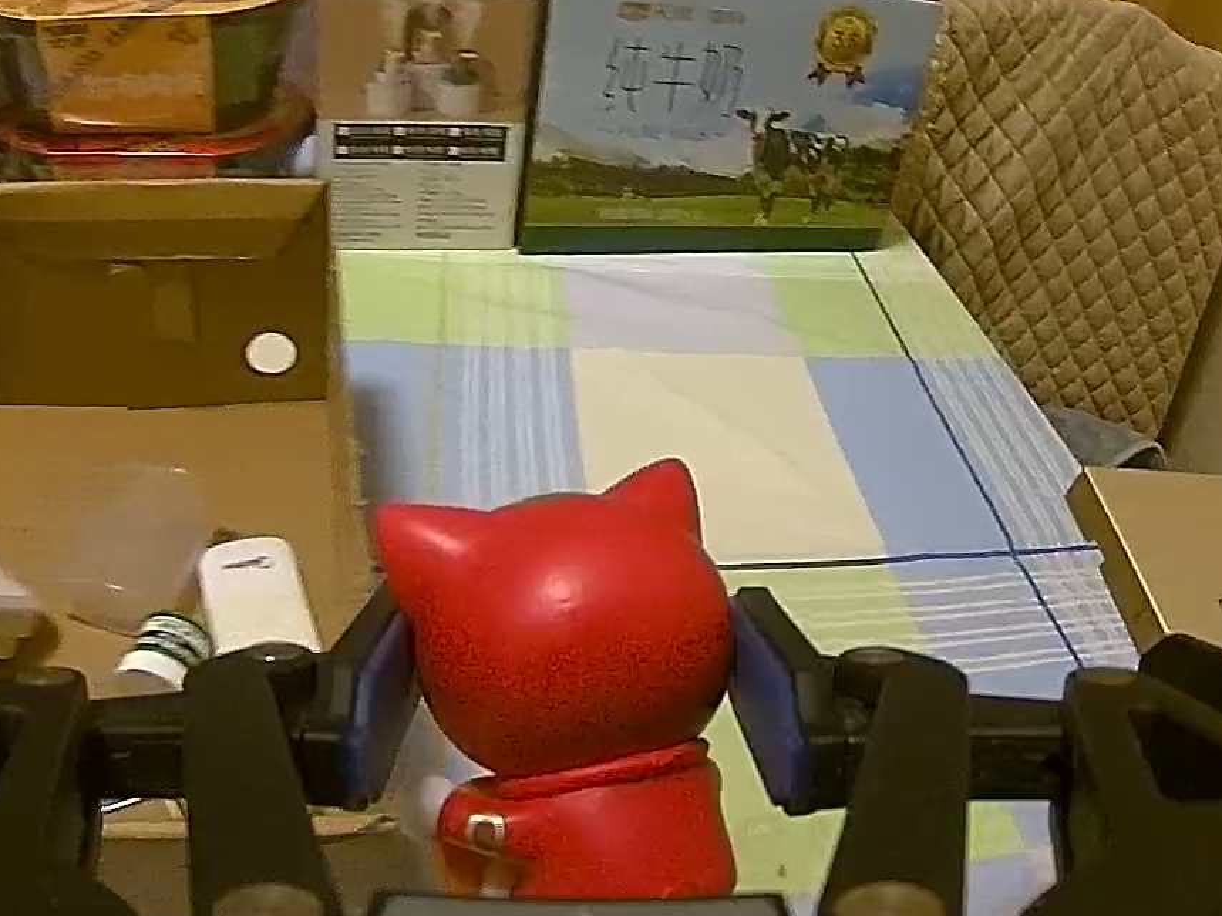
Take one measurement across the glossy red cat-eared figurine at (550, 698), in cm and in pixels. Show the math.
Real span ≈ 3.9 cm
Edge pixels: (435, 717), (727, 671)
Span in the image = √((727 - 435)² + (717 - 671)²) = 296 px
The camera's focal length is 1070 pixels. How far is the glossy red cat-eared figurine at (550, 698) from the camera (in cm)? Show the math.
Depth = focal length · real span / span in the image = 1070 · 3.9 / 296 = 14.1 cm
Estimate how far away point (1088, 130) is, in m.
0.850
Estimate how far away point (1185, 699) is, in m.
0.085
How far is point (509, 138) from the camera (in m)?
0.663
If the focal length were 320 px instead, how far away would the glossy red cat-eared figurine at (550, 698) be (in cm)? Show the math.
Depth = focal length · real span / span in the image = 320 · 3.9 / 296 = 4.2 cm
